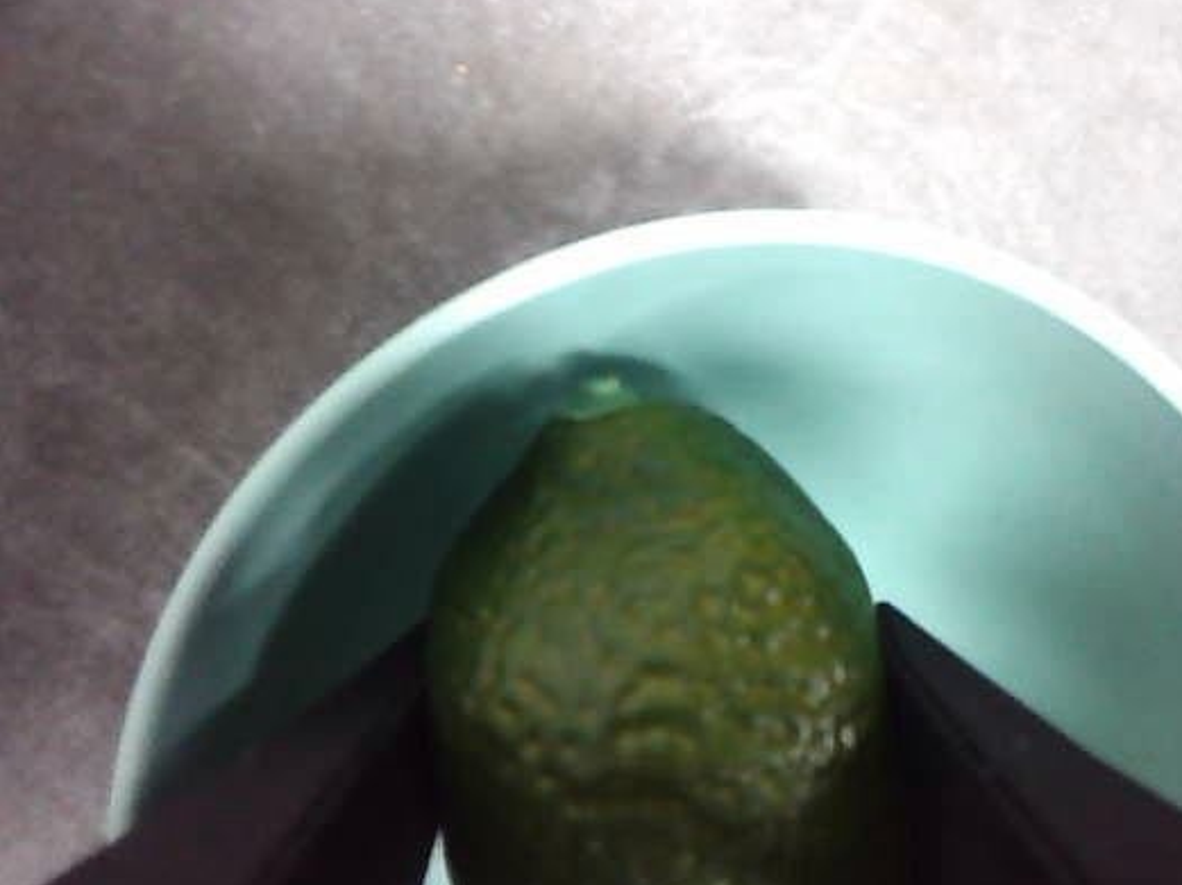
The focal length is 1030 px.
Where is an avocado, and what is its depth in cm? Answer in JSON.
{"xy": [659, 706], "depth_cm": 8.2}
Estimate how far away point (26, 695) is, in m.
0.14
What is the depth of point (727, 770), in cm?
8.1
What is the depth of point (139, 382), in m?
0.14
